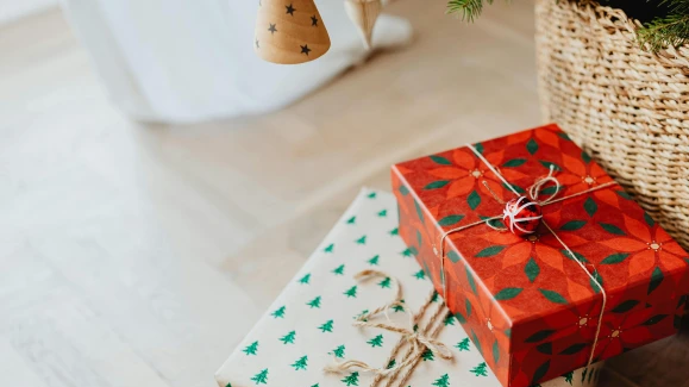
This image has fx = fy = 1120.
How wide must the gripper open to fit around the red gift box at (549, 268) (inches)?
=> 5.9 in
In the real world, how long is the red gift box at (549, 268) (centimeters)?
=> 22.0 cm
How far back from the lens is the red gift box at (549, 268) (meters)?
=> 0.742 m
